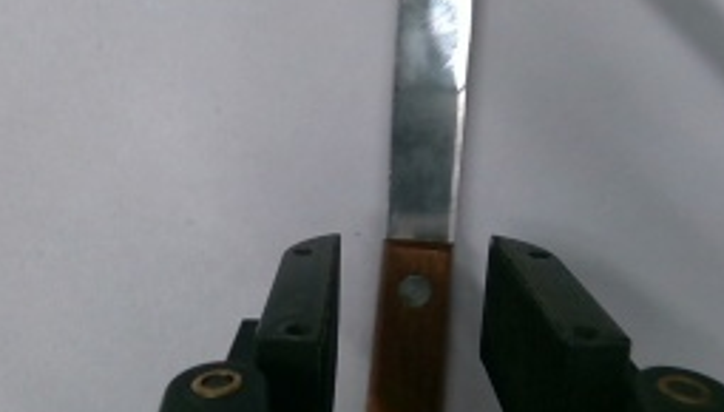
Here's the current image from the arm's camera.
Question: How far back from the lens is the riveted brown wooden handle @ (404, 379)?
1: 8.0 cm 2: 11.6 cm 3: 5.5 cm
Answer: 2

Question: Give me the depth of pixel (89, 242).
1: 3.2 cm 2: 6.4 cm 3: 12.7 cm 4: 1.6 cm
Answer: 3

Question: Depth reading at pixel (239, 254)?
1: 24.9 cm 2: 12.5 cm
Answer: 2

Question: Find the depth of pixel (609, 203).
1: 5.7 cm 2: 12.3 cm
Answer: 2

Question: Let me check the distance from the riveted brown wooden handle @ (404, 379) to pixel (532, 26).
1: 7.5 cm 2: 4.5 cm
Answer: 1

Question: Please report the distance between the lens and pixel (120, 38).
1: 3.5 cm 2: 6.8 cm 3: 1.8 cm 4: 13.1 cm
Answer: 4

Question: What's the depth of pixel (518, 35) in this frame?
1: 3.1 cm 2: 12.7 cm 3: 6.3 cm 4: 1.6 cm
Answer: 2

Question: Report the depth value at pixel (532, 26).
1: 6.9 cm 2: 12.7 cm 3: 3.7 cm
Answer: 2

